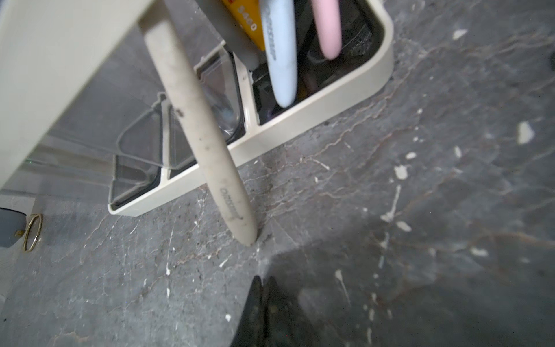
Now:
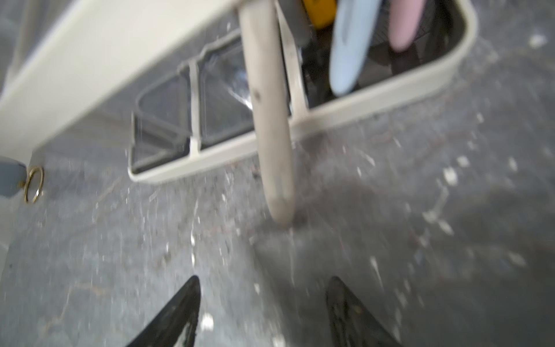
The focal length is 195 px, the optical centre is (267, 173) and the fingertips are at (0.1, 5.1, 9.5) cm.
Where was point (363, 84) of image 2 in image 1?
[309, 94]
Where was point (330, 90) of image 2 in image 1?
[277, 104]
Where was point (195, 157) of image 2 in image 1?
[164, 184]
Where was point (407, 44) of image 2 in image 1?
[334, 52]
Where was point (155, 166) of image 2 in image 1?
[131, 199]
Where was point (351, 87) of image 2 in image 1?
[293, 97]
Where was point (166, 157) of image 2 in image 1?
[142, 189]
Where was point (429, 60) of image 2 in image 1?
[360, 63]
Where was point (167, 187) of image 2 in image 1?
[146, 219]
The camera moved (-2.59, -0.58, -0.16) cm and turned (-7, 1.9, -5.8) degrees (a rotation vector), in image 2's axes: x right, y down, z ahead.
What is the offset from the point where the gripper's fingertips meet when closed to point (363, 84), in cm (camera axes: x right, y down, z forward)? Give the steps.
Same point in image 1: (309, 94)
Lens distortion: small
With the camera's turn undone = (309, 94) rotated by (7, -1.9, 5.8) degrees = (314, 70)
Shift in x = 314 − 363 = -49 px
Pixels from centre = 314 − 267 = 47 px
Depth = (focal length × move right − pixels from centre × move ahead) ÷ shift = (195 × (-2.59) − 47 × (-0.16)) ÷ (-49) = (-505.05 − (-7.52)) ÷ (-49) = -497.53 ÷ (-49) = 10.2 cm
Right of the camera ≈ 5.0 cm
Down from the camera ≈ -4.4 cm
Offset = (right, down, depth) − fingertips = (5.0, -4.4, 10.2) − (0.1, 5.1, 9.5) = (4.9, -9.5, 0.7) cm
Would closing now pinch that exact spot? no
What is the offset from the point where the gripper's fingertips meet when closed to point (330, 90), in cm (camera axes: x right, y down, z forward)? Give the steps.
Same point in image 1: (277, 104)
Lens distortion: small
With the camera's turn undone = (277, 104) rotated by (7, -1.9, 5.8) degrees = (279, 77)
Shift in x = 279 − 330 = -51 px
Pixels from centre = 279 − 267 = 12 px
Depth = (focal length × move right − pixels from centre × move ahead) ÷ shift = (195 × (-2.59) − 12 × (-0.16)) ÷ (-51) = (-505.05 − (-1.92)) ÷ (-51) = -503.13 ÷ (-51) = 9.9 cm
Right of the camera ≈ 3.2 cm
Down from the camera ≈ -3.9 cm
Offset = (right, down, depth) − fingertips = (3.2, -3.9, 9.9) − (0.1, 5.1, 9.5) = (3.1, -9.0, 0.4) cm
Would closing now pinch that exact spot? no
